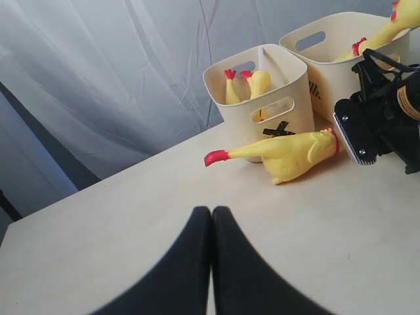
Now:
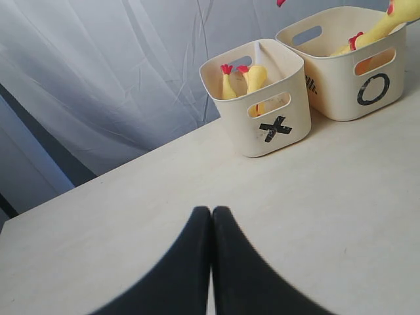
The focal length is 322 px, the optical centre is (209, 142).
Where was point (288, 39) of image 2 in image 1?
[292, 44]
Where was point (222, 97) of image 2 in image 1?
[226, 102]
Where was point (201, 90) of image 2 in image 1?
[205, 95]
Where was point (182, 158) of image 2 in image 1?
[185, 162]
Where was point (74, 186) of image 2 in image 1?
[78, 189]
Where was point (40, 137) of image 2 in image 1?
[44, 141]
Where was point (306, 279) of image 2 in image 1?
[309, 286]
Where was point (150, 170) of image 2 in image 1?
[153, 175]
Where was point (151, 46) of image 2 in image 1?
[155, 51]
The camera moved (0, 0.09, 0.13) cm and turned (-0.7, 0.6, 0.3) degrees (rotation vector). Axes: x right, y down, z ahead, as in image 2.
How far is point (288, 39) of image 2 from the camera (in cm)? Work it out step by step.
Same point in image 1: (292, 44)
Lens distortion: small
Corrected for the turn = (292, 44) rotated by (0.7, -0.6, -0.3) degrees = (288, 40)
Disparity in y = 40 - 39 = 1 px, too small to triangulate
Depth by eye ≈ 75.9 cm
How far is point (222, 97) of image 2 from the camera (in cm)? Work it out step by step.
Same point in image 1: (226, 102)
Lens distortion: small
Corrected for the turn = (226, 102) rotated by (0.7, -0.6, -0.3) degrees = (222, 98)
Disparity in y = 98 - 97 = 1 px, too small to triangulate
Depth by eye ≈ 70.9 cm
